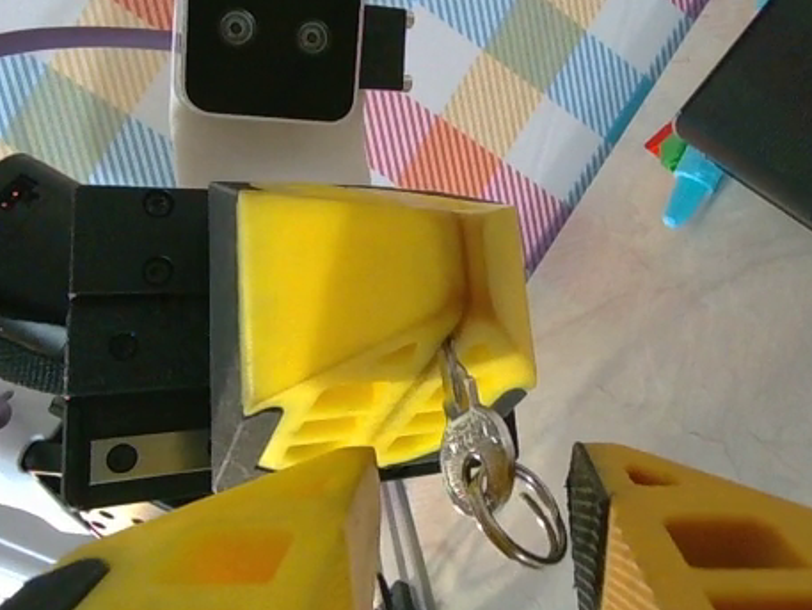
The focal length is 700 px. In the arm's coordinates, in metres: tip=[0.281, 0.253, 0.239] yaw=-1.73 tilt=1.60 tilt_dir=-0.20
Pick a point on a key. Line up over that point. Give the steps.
Key: pixel (478, 452)
Going straight down, the gripper lands at: (475, 482)
Error right in the picture ≈ 0.003 m
Error up in the picture ≈ 0.002 m
Picture right, in the arm's axes = (cos(yaw), sin(yaw)) = (cos(-1.73), sin(-1.73)) = (-0.159, -0.987)
Picture up, in the arm's axes = (-sin(yaw), cos(yaw)) = (0.987, -0.159)
Move = error right × picture right + error up × picture up = 0.003 × (-0.159, -0.987) + 0.002 × (0.987, -0.159) = (0.001, -0.003) m
Goal = tip + move = (0.281, 0.253) + (0.001, -0.003) = (0.282, 0.250) m
Length of the move = √(0.001² + (-0.003)²) = 0.003 m
Lined up before moving (within 0.02 m)? 0.003 < 0.02, so yes
